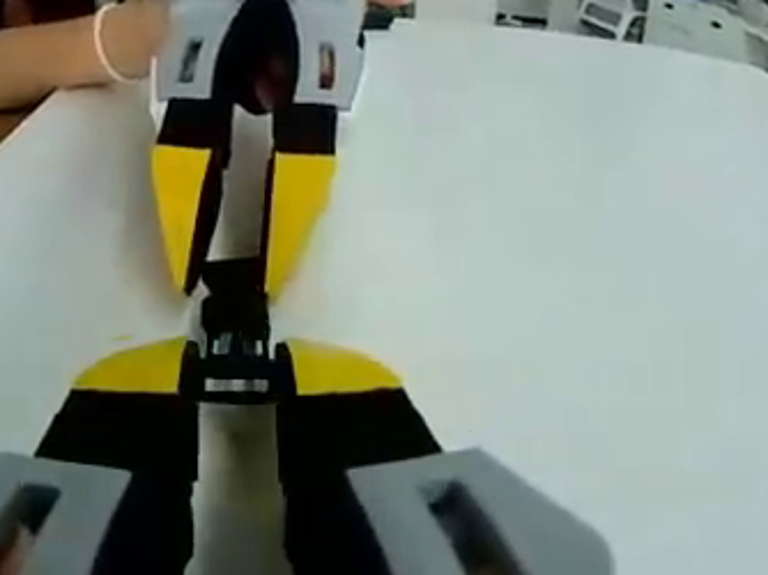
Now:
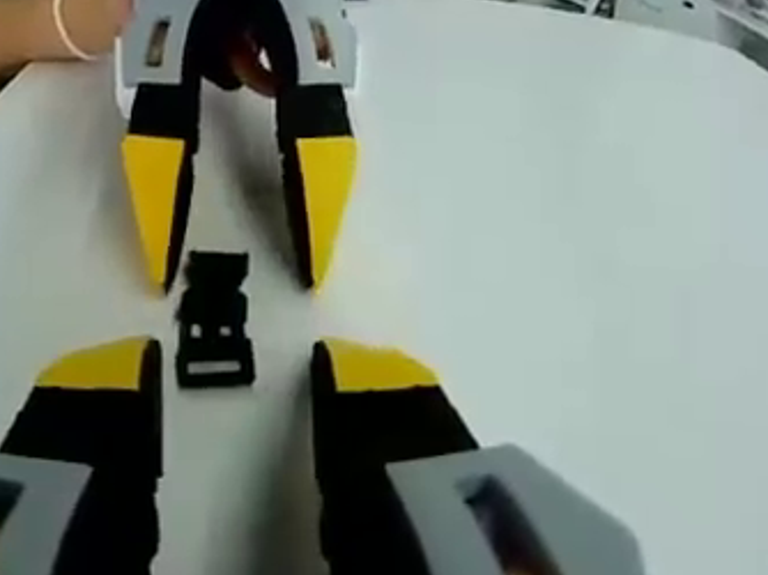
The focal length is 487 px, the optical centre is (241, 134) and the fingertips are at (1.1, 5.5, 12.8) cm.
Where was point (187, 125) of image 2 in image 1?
[216, 139]
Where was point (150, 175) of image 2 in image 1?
[176, 182]
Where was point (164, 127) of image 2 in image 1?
[192, 138]
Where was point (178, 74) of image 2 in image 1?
[208, 90]
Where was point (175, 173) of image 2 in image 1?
[201, 179]
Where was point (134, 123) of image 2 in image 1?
[163, 134]
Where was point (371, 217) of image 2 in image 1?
[382, 230]
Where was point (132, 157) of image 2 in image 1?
[159, 167]
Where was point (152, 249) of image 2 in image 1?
[175, 256]
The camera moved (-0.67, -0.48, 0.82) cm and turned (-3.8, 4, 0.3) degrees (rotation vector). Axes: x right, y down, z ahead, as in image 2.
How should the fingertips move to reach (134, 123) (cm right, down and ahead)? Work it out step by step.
In image 1: (163, 134)
Lens distortion: too large to triangulate
Depth ~ 16.5 cm
Right of the camera = (x - centre x) * depth / focal length = (134 - 241) * 16.5 / 487 = -3.6 cm
Down from the camera = (y - centre y) * depth / focal length = (123 - 134) * 16.5 / 487 = -0.4 cm
Offset = (right, down, depth) - fingertips = (-3.6, -0.4, 16.5) - (1.1, 5.5, 12.8) = (-4.7, -5.9, 3.7) cm
Between the fingers? no
